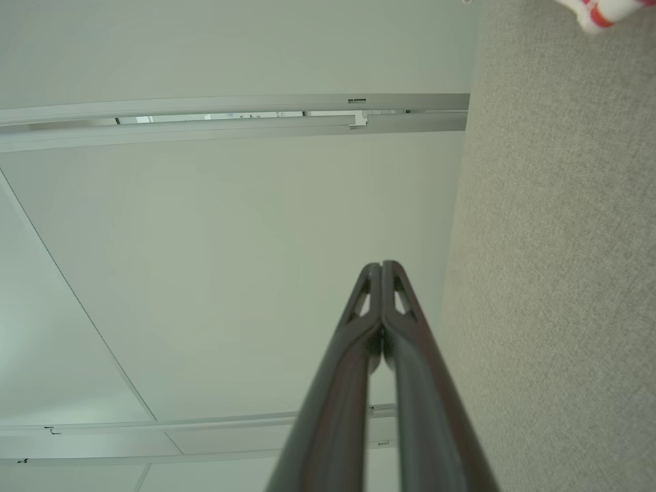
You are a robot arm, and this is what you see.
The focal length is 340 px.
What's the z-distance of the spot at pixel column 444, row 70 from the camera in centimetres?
The depth is 63.1 cm.
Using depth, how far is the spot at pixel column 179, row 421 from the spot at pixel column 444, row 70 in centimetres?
roughly 140.7 cm
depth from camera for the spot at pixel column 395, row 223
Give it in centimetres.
Roughly 81.2 cm from the viewpoint.
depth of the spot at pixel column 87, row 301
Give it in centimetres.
99.1 cm or so.
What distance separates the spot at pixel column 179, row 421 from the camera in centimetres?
The camera is 128.5 cm from the spot at pixel column 179, row 421.
